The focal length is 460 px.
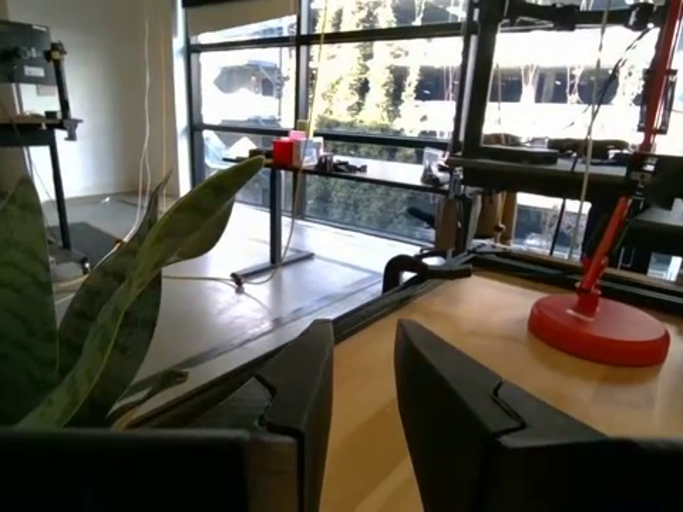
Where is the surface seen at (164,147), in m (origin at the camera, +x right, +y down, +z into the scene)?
(-2.013, -1.235, 5.145)

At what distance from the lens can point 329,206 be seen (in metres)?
4.279

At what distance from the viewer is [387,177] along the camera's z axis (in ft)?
7.924

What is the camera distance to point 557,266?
804 millimetres

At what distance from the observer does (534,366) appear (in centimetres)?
50.8

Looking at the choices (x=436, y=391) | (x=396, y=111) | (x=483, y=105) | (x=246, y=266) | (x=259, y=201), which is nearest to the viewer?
(x=436, y=391)

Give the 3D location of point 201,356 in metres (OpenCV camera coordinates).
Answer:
(-0.680, 0.485, 2.195)

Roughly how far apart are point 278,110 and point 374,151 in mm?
1233

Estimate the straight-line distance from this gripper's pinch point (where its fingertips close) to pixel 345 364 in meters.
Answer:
0.390

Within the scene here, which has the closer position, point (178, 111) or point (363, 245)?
point (363, 245)

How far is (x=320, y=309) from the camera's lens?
2.838 m

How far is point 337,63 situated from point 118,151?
2.553 metres

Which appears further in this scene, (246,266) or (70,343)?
(246,266)

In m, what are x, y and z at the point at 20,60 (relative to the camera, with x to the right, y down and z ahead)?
(-1.838, -1.121, 2.547)

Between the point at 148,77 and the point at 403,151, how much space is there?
119.17 inches

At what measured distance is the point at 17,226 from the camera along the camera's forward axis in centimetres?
15.0

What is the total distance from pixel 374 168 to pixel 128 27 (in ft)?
11.903

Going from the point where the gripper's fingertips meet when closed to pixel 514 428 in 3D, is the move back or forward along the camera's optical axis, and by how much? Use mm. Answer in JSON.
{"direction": "back", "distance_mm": 49}

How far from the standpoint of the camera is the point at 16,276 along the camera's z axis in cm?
14.8

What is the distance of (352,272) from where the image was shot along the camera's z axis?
3.504m

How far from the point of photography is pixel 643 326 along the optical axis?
0.559m

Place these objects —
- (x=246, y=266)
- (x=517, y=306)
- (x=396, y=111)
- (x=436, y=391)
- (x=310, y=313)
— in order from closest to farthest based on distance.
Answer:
(x=436, y=391)
(x=517, y=306)
(x=310, y=313)
(x=246, y=266)
(x=396, y=111)

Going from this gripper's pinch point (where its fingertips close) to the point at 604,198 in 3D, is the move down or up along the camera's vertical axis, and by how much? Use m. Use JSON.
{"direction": "up", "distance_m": 0.142}

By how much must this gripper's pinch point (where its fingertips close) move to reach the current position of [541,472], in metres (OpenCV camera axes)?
(0.016, 0.003, -0.061)

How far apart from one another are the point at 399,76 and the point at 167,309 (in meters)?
2.567

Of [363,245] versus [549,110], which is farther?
[363,245]

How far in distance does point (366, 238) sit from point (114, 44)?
3251mm
